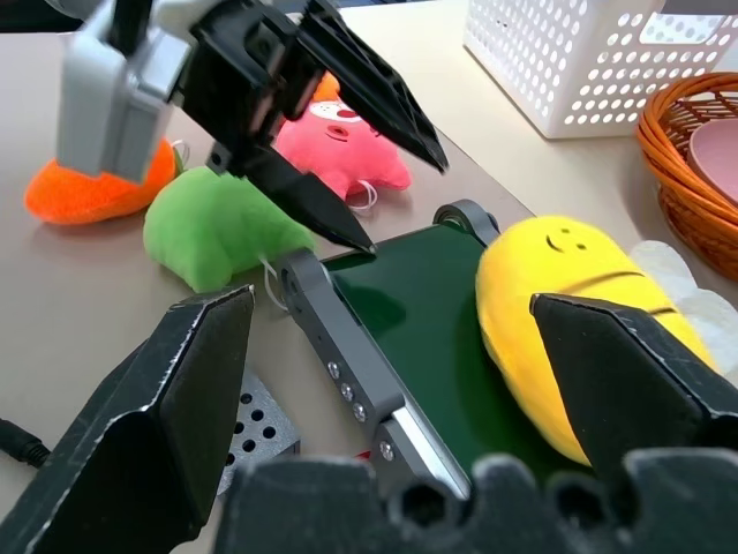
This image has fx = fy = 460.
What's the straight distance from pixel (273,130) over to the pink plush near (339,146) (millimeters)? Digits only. 102
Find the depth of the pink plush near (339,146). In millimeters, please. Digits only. 315
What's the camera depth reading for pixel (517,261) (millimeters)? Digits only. 194
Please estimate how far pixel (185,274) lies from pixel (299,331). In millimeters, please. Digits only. 69
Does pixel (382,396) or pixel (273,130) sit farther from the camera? pixel (273,130)
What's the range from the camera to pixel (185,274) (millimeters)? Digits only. 248
